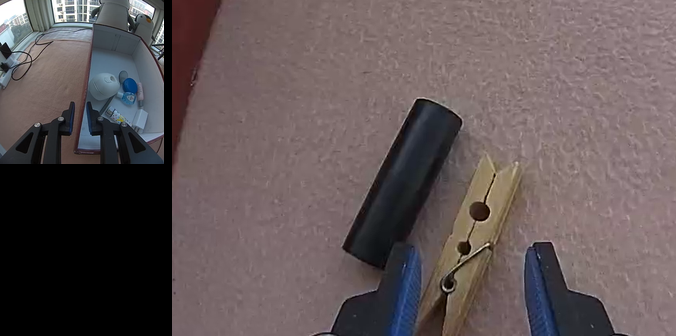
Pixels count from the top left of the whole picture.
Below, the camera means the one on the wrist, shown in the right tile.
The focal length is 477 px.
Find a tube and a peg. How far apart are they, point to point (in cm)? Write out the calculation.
Tube: at (404, 181), depth ≈ 13.8 cm
Peg: at (470, 254), depth ≈ 12.9 cm
Difference in the image plane ≈ 2.8 cm
Depth difference = 13.8 − 12.9 = 0.9 cm
Distance = √(difference in the image plane² + depth difference²) = √(2.8² + 0.9²) = 2.9 cm
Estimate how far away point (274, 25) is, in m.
0.19
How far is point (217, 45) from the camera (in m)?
0.19
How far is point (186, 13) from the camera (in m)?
0.18
